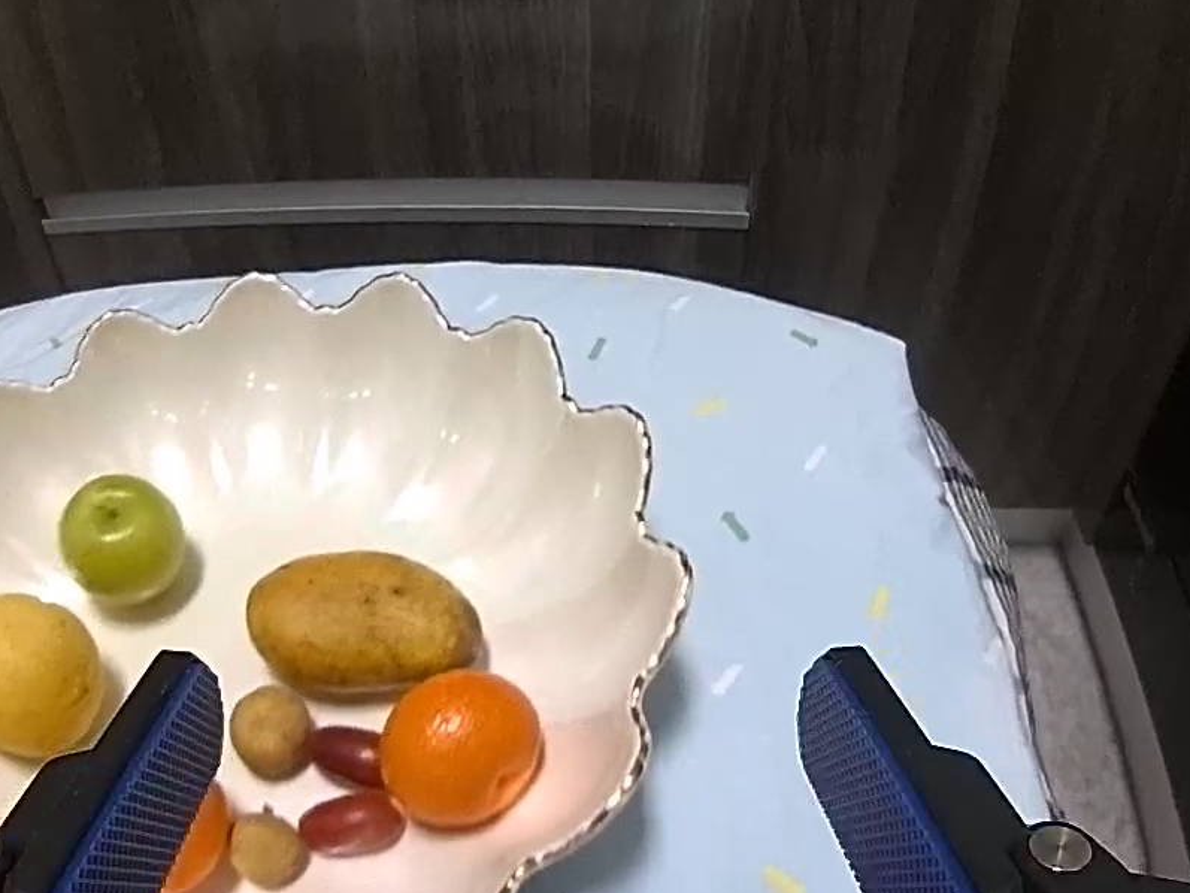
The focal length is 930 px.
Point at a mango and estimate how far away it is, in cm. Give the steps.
Position in the image: (366, 624)
Edges: (251, 638), (476, 613)
Span in the image = sqrt((476 - 251)^2 + (638 - 613)^2) = 226 px
Physical span: about 7.2 cm
Distance = focal length * physical span / span in the image = 930 * 7.2 / 226 = 29.6 cm
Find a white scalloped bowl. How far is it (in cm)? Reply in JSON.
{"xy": [348, 400], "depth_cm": 36.2}
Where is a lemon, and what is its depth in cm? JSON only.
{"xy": [20, 672], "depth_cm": 25.4}
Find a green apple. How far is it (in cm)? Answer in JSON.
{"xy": [120, 538], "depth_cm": 30.1}
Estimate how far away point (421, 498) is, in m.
0.349
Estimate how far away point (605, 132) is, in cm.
62.7
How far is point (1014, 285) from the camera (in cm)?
66.6
